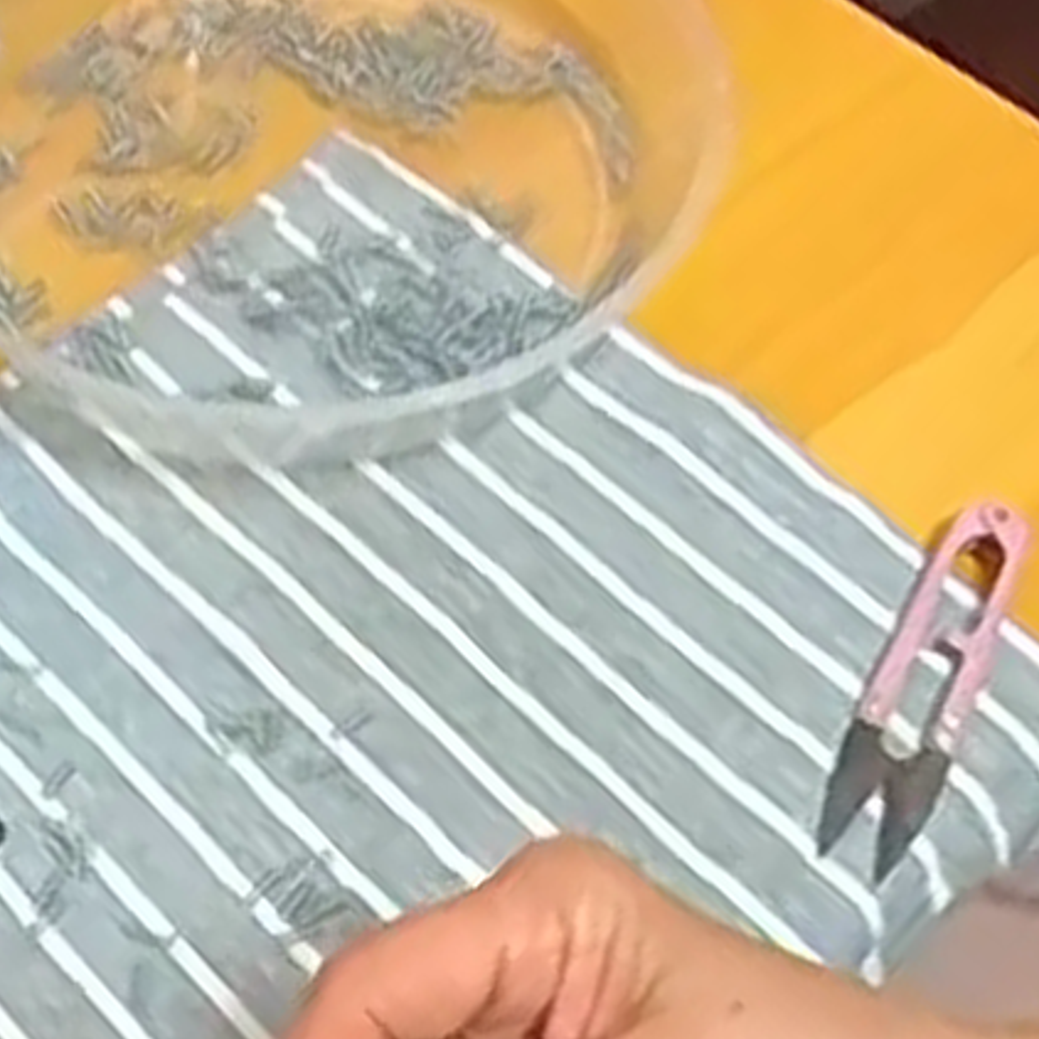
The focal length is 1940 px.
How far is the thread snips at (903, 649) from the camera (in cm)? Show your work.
Edge pixels: (1020, 517), (873, 884)
True span ~ 9.2 cm
Span in pixels = sqrt((1020 - 873)**2 + (884 - 517)**2) = 395 px
Distance = focal length * true span / span in pixels = 1940 * 9.2 / 395 = 45.2 cm
